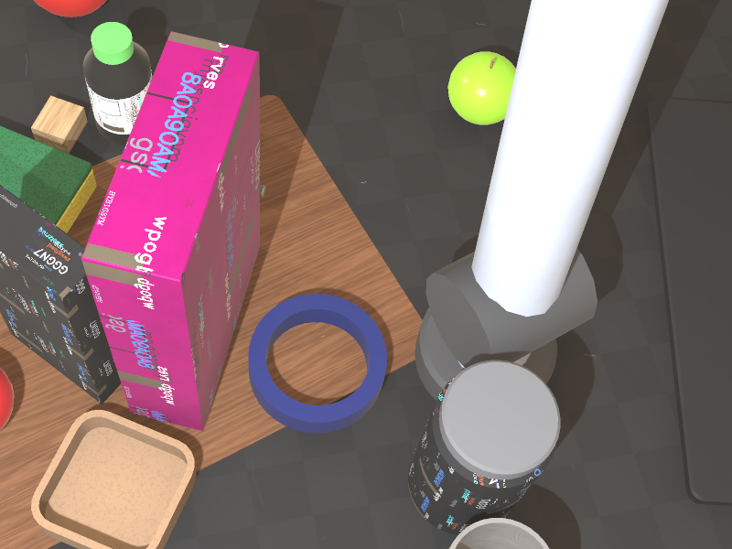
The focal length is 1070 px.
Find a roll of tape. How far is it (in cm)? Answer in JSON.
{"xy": [333, 316], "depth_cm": 80.9}
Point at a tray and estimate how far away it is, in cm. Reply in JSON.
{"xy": [114, 485], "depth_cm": 75.0}
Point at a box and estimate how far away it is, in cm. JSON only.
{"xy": [180, 229], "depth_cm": 57.3}
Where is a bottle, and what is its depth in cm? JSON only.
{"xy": [116, 80], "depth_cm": 81.1}
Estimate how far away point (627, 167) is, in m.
0.913
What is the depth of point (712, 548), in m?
0.771
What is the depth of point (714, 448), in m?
0.792
